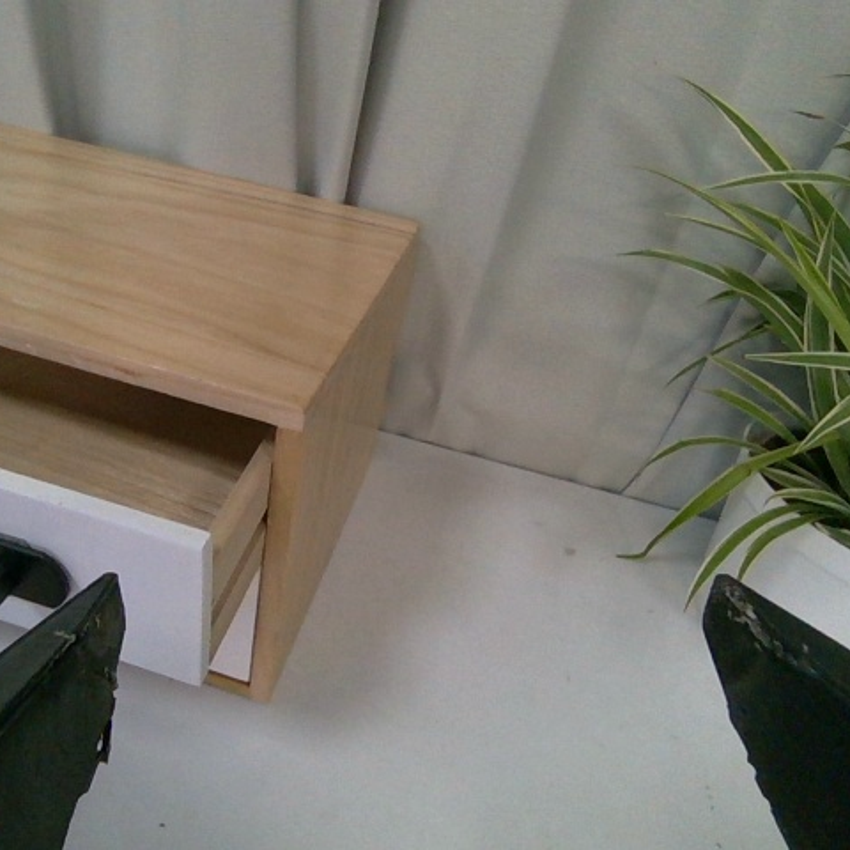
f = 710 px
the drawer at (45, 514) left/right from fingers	Left by 11.4 centimetres
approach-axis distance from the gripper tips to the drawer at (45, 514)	12.4 centimetres
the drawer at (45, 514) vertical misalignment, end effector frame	Down by 7.9 centimetres
